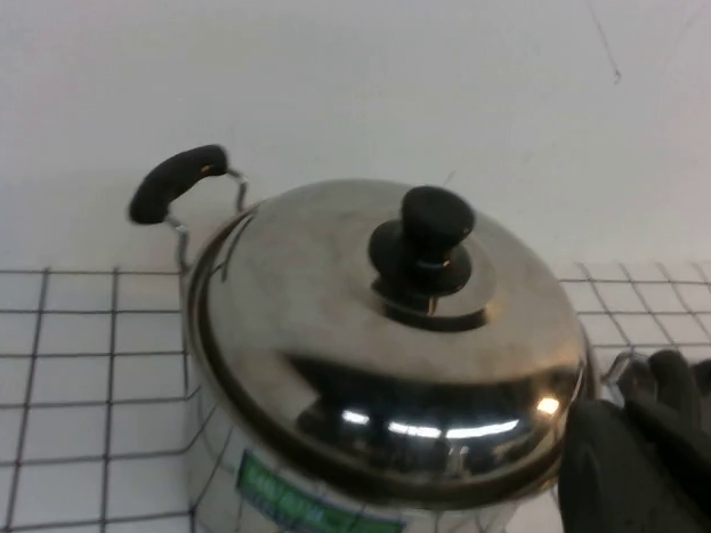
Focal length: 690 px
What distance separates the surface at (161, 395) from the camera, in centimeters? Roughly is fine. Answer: 46 centimeters
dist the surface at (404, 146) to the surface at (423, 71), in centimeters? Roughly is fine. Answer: 6 centimeters
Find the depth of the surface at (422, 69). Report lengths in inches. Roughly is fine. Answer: 20 inches
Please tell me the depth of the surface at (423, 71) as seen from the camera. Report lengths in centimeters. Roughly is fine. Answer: 51 centimeters
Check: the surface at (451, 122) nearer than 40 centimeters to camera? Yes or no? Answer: No
